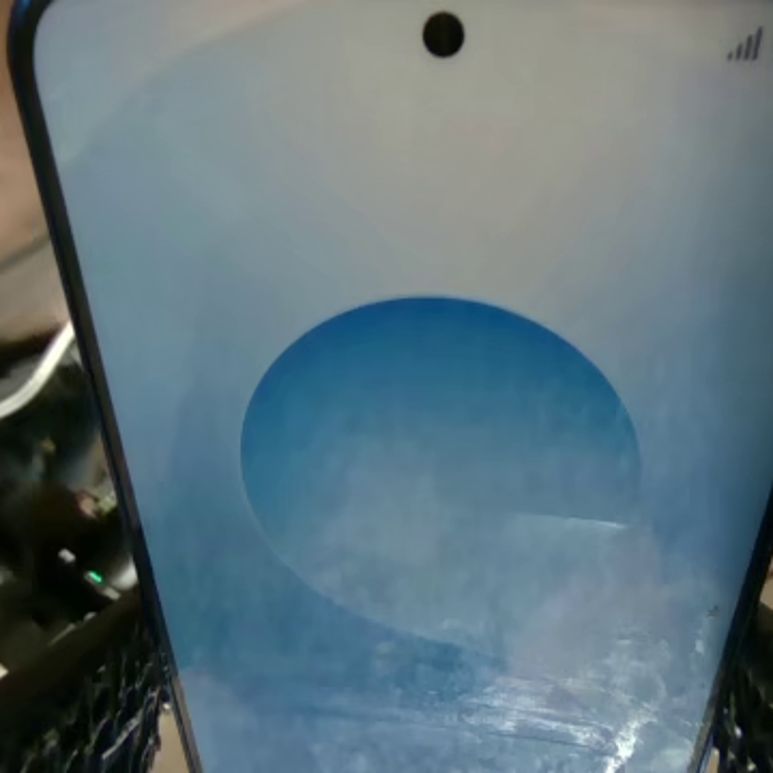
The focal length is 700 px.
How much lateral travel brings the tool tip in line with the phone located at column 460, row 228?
Right: 0.2 cm
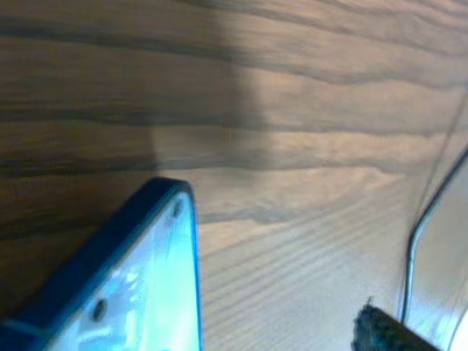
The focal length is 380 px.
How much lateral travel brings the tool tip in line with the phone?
Left: 2.0 cm
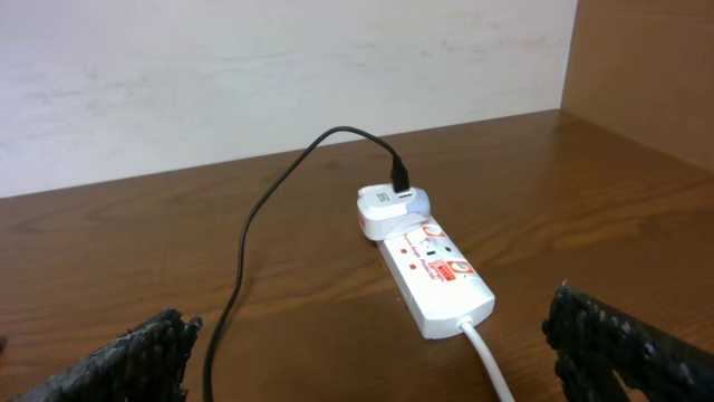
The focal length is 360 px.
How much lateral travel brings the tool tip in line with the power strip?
Right: 7.5 cm
